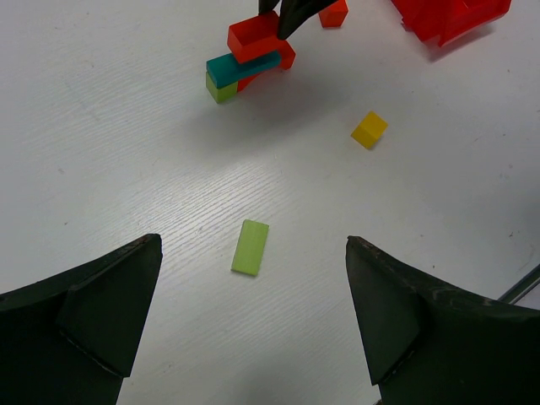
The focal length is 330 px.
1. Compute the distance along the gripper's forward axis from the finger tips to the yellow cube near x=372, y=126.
21 centimetres.
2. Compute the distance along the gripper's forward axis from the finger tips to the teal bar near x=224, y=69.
23 centimetres.
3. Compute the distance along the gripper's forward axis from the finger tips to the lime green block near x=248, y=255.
8 centimetres.
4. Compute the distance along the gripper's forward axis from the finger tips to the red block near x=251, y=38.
23 centimetres.
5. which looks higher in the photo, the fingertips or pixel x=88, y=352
The fingertips.
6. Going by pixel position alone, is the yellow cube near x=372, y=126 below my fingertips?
No.
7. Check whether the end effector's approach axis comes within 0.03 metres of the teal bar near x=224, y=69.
No.
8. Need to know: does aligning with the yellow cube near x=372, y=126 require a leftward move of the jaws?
No.
